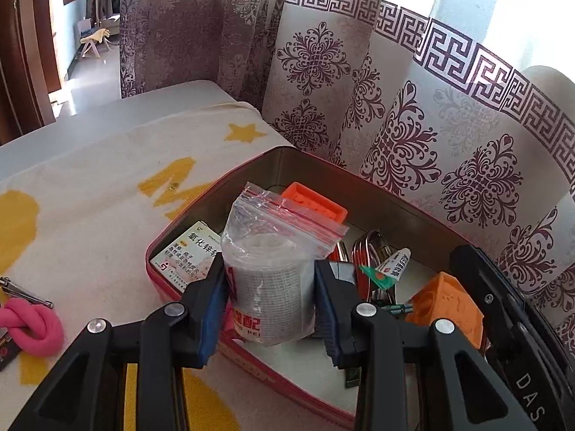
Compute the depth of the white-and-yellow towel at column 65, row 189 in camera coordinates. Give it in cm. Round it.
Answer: 25 cm
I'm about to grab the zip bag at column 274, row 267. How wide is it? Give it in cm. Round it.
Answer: 4 cm
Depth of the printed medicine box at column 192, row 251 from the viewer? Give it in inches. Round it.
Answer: 7 in
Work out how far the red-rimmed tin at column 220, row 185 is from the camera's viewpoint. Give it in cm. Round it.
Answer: 21 cm
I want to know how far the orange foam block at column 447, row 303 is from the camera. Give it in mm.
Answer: 155 mm
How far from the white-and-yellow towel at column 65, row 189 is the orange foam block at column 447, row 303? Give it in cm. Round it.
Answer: 40 cm
